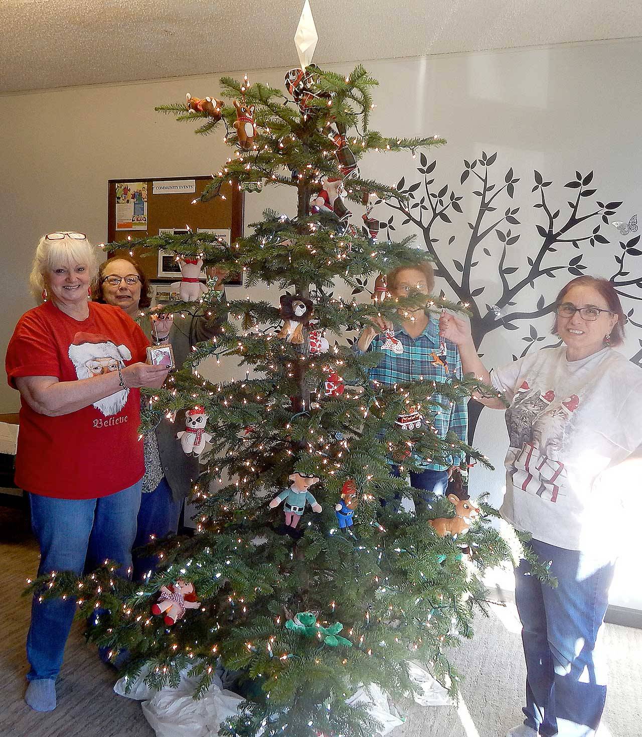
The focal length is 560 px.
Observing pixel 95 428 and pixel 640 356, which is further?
pixel 640 356

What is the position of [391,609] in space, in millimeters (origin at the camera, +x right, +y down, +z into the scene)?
(182, 619, 1432)

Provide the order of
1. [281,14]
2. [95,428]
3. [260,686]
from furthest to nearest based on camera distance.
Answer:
[281,14]
[95,428]
[260,686]

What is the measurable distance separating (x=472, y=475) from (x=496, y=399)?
3.58 feet

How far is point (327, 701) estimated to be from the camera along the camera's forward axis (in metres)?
1.32

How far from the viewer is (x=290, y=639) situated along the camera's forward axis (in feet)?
4.56

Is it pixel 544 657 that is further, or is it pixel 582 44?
pixel 582 44

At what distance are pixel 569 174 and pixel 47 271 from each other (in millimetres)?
2171

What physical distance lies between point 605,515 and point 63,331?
5.44 feet

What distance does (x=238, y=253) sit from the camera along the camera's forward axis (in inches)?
57.6

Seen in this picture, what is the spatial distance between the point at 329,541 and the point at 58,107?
3.24m

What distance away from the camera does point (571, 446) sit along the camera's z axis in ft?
5.01

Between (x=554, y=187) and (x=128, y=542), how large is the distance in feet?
7.55

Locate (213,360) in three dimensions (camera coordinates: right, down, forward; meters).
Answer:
(-0.60, -0.04, 3.14)

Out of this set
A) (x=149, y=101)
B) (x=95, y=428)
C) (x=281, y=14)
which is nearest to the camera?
(x=95, y=428)

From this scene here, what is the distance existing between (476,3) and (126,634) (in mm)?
2503

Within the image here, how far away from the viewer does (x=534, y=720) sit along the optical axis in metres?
1.77

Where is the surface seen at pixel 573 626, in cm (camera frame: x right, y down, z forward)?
(70, 72, 156)

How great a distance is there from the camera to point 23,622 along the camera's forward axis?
231 centimetres

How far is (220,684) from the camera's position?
1804 millimetres

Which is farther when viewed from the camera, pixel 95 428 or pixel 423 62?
pixel 423 62

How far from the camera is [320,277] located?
1444 mm

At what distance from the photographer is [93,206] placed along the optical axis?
133 inches
